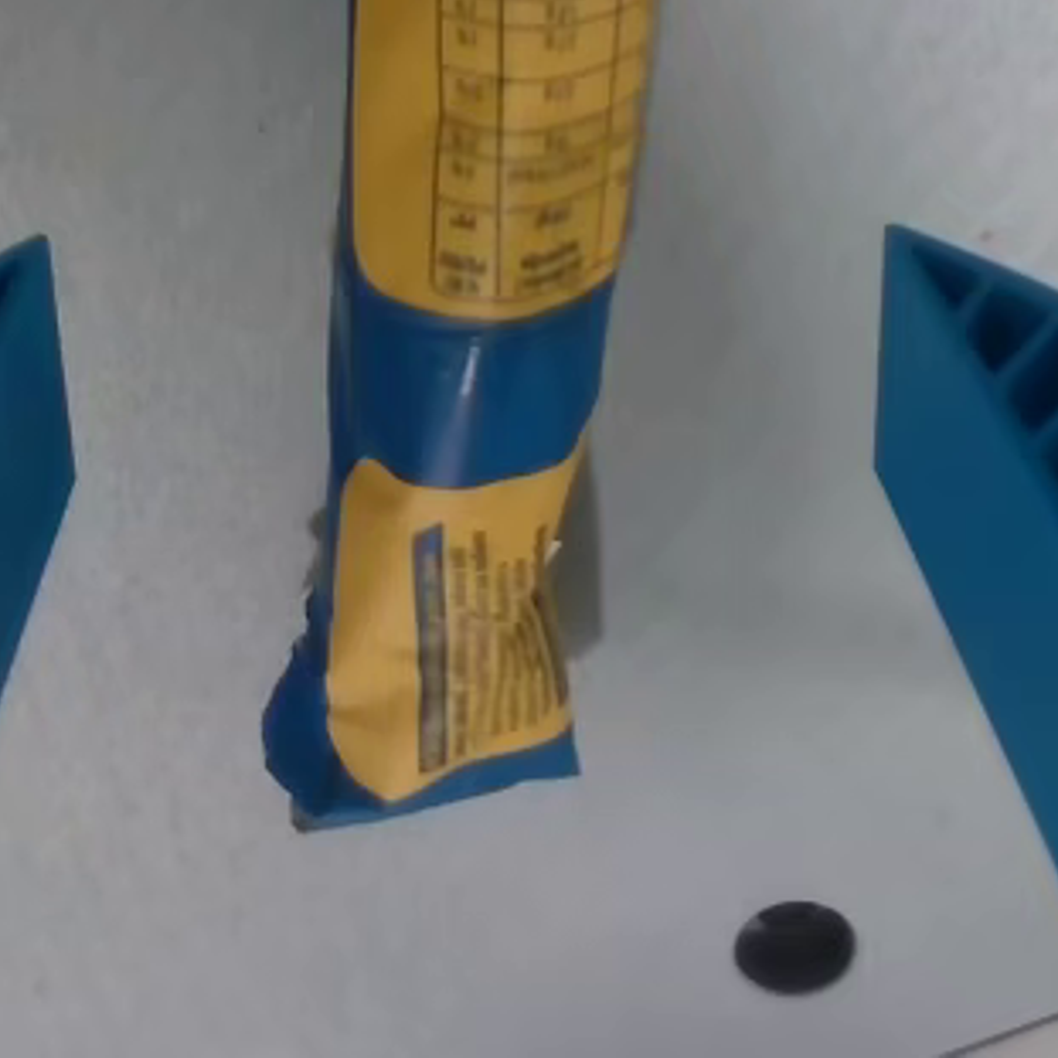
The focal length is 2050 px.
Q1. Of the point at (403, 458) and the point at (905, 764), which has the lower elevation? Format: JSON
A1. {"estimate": "point at (905, 764)"}

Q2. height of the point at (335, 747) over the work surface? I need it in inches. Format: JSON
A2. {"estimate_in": 1.0}

